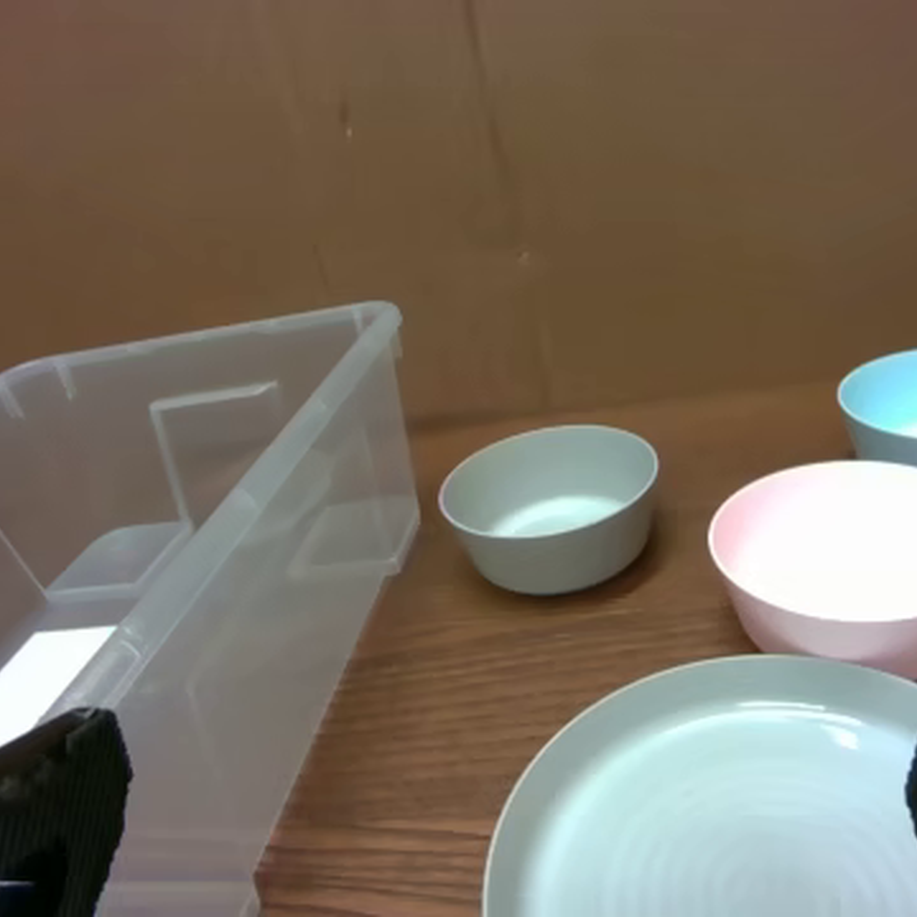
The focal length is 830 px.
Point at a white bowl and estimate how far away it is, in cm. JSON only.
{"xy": [546, 497], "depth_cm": 50.7}
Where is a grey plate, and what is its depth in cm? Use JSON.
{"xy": [709, 801], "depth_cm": 30.0}
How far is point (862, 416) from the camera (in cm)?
48.9
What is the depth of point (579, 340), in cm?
61.6
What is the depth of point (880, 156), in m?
0.53
